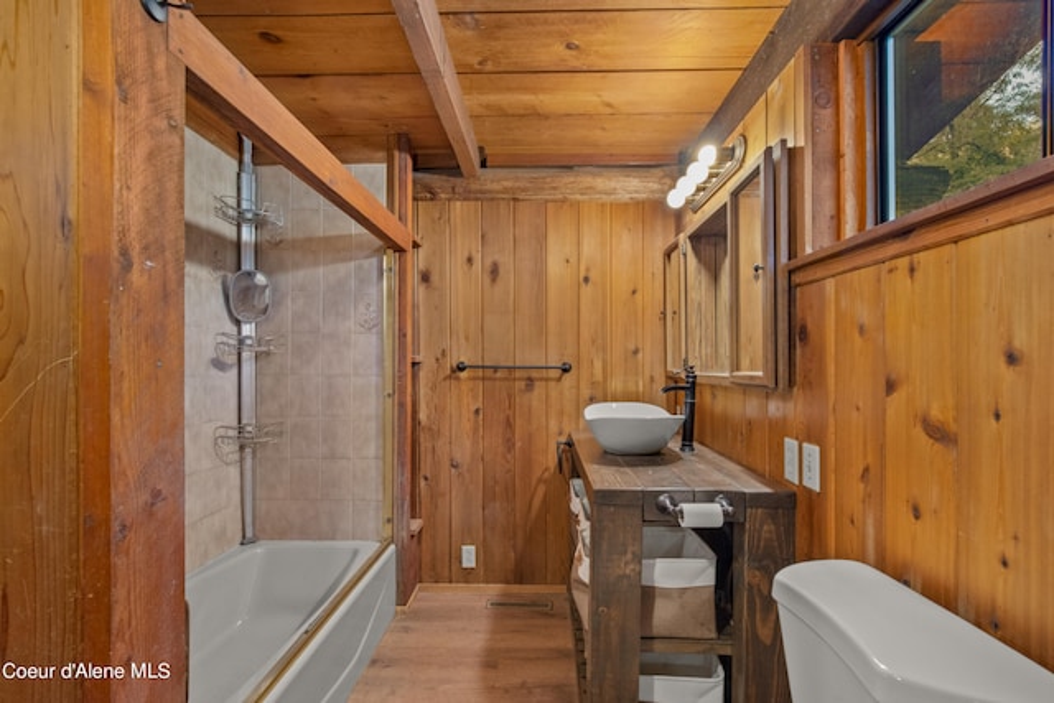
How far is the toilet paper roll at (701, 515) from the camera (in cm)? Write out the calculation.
Endpoints: (678, 519), (724, 518)
Actual span ≈ 12.0 cm
Span in pixels = √((724 - 678)² + (519 - 518)²) = 46 px
Focal length ≈ 460 px
Distance = focal length × actual span / span in pixels = 460 × 12.0 / 46 = 120.0 cm
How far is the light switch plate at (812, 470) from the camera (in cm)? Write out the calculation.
Endpoints: (811, 443), (811, 490)
Actual span ≈ 12.2 cm
Span in pixels = 490 - 443 = 47 px
Distance = focal length × actual span / span in pixels = 460 × 12.2 / 47 = 119.4 cm
